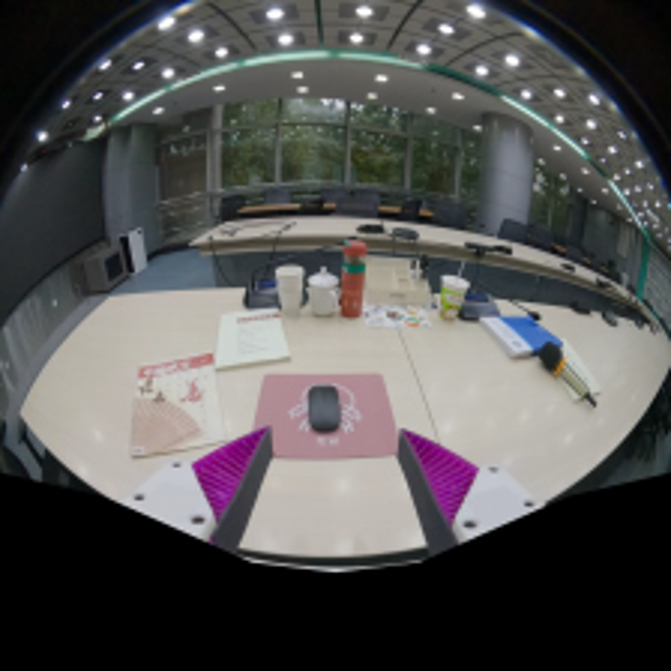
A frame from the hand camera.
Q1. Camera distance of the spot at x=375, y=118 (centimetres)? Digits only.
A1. 386.4

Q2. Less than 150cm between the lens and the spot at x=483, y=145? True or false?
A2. False.

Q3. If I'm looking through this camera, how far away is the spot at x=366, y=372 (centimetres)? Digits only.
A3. 58.3

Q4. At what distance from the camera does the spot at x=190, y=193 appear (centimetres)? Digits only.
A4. 410.2

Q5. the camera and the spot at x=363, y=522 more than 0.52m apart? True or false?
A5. False.

